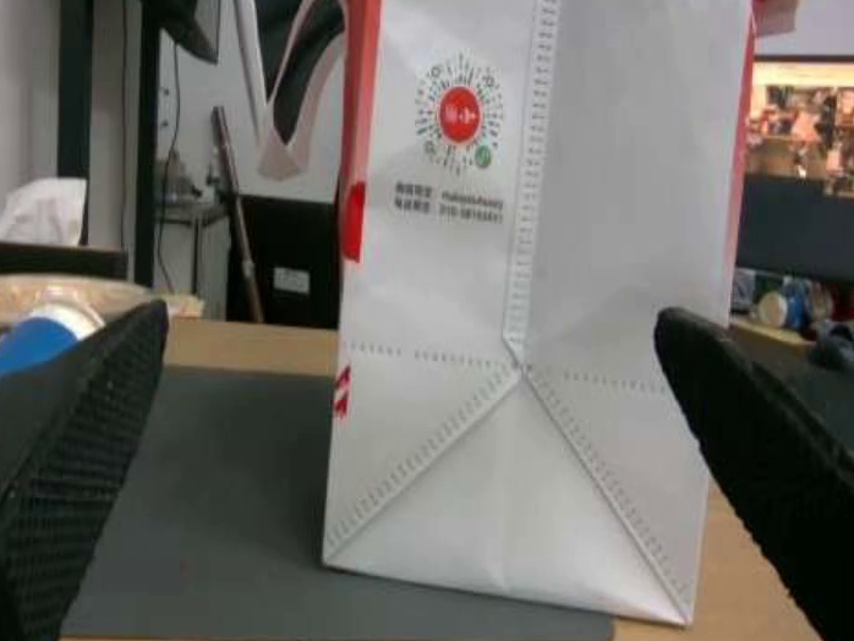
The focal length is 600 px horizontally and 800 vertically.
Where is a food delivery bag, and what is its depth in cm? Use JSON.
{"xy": [540, 279], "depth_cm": 29.2}
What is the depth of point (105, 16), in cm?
110.9
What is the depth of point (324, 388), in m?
0.59
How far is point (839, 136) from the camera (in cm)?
122.4
